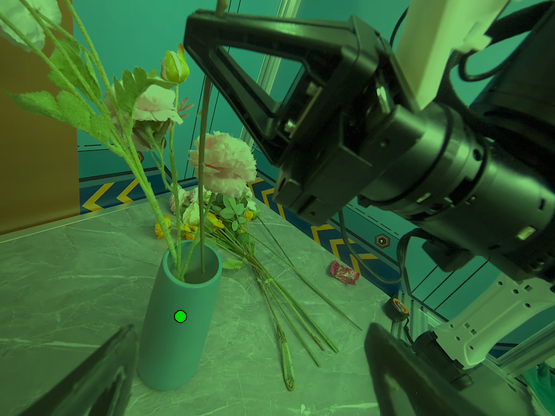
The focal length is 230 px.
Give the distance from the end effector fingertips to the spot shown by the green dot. About 20.7 cm from the spot shown by the green dot.
